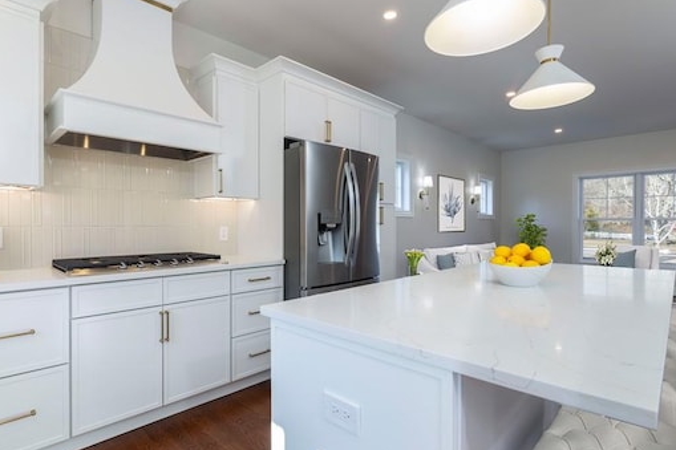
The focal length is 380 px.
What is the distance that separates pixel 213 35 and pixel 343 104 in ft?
4.02

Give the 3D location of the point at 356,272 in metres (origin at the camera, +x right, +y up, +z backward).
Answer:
(0.14, -0.40, -3.16)

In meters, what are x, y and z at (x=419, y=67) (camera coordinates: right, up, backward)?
(0.77, 1.53, -3.75)

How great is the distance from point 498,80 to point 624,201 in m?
4.44

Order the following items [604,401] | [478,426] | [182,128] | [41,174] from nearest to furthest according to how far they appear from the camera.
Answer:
[604,401] → [478,426] → [41,174] → [182,128]

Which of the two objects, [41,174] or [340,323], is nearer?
[340,323]

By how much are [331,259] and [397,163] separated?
107 inches

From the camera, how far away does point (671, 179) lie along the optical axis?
6616 millimetres

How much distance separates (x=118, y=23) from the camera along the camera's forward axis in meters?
2.19

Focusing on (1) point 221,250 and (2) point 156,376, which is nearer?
(2) point 156,376

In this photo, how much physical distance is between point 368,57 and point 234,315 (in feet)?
8.42

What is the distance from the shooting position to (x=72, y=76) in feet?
7.52

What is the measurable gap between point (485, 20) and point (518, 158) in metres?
7.05

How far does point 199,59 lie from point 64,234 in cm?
168

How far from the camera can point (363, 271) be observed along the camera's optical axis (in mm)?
3237

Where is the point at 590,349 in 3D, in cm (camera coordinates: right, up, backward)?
(56, -28, -89)

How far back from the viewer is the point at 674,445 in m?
1.07

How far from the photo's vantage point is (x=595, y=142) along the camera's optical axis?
7.06 m

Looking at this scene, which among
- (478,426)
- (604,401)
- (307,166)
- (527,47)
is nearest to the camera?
(604,401)

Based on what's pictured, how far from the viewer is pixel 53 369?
1.71 meters

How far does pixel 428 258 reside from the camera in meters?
4.71

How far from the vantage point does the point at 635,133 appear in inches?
262
